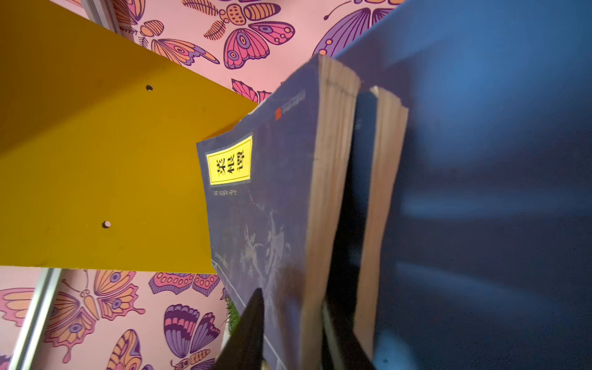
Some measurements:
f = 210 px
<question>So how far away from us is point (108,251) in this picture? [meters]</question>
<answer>Looks like 0.186 meters.</answer>
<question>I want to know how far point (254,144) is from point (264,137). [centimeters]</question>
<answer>Looks like 1.6 centimeters.</answer>
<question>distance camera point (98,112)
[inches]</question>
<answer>I'd estimate 7.4 inches.</answer>
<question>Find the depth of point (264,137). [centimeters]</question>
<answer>12.6 centimeters or so.</answer>
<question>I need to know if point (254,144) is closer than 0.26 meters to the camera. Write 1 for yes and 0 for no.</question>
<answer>1</answer>
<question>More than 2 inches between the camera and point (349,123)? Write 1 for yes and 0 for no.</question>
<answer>1</answer>
